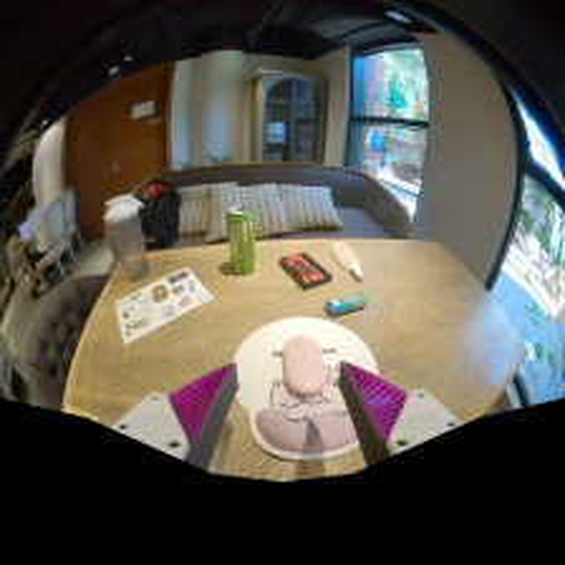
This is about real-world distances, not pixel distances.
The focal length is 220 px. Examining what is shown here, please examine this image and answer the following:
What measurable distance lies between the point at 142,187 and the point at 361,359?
1.66 metres

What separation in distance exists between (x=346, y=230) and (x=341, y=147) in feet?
4.90

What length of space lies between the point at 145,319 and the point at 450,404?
1.959 feet

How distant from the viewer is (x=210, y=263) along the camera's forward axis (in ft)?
1.78

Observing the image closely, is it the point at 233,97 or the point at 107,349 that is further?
the point at 233,97

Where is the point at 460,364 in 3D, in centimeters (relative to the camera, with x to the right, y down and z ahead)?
(35.3, 16.4, 30.2)

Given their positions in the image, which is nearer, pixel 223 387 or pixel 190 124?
pixel 223 387

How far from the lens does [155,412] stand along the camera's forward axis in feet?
0.26

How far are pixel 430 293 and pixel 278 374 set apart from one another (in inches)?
17.03

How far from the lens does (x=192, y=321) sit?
0.39 m

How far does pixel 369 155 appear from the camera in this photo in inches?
73.58

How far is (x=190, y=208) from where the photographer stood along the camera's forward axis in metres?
1.23

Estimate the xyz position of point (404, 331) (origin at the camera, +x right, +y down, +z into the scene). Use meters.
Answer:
(0.241, 0.098, 0.381)

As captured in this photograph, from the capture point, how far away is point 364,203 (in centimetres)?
144.7

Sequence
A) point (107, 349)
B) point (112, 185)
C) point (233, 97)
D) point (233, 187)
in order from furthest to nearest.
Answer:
point (112, 185), point (233, 97), point (233, 187), point (107, 349)

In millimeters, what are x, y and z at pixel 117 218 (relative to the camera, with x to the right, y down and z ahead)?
(-362, -140, 364)

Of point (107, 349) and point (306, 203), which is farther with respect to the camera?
point (306, 203)

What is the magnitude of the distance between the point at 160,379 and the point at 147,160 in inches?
119.35

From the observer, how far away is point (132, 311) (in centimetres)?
39.3

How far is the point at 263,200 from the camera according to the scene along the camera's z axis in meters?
1.26

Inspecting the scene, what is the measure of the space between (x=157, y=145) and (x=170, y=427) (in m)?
3.17

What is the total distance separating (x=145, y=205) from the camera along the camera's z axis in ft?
3.81

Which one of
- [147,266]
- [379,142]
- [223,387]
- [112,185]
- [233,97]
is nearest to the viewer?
[223,387]
